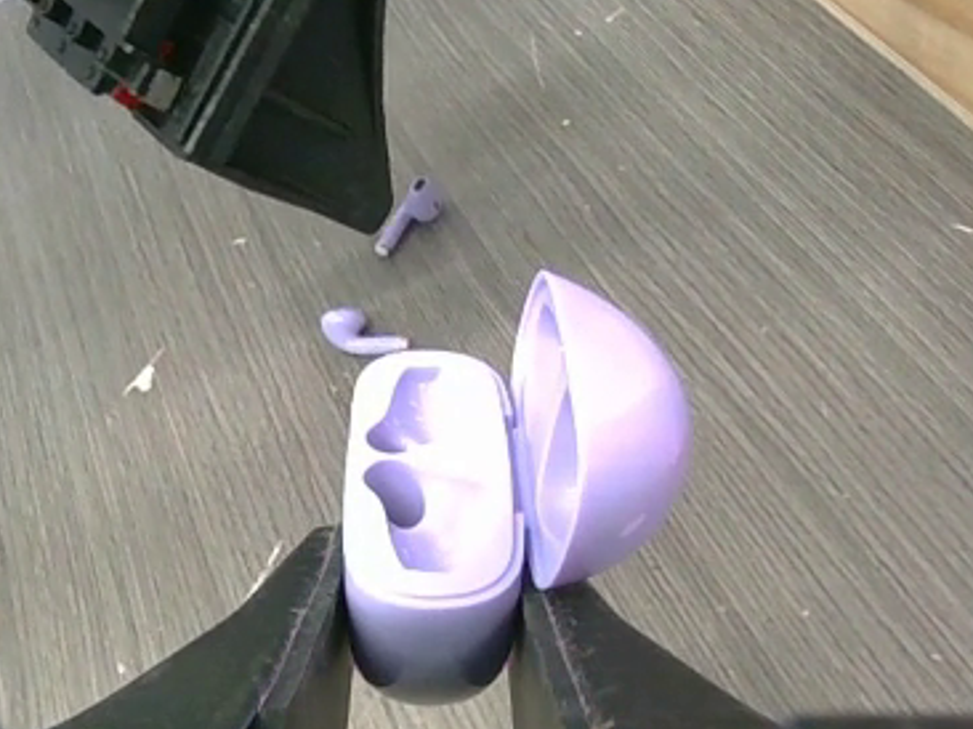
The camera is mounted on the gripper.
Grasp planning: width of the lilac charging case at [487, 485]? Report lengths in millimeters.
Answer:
To fit around the lilac charging case at [487, 485], the fingers should spread 45 mm.
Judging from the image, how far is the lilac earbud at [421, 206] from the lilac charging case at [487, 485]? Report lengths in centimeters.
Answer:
Straight-line distance, the lilac earbud at [421, 206] to the lilac charging case at [487, 485]: 27.5 cm.
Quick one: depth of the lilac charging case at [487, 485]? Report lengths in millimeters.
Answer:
From the lens, the lilac charging case at [487, 485] is about 124 mm away.
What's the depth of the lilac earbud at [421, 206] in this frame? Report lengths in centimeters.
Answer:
The camera is separated from the lilac earbud at [421, 206] by 38.4 cm.
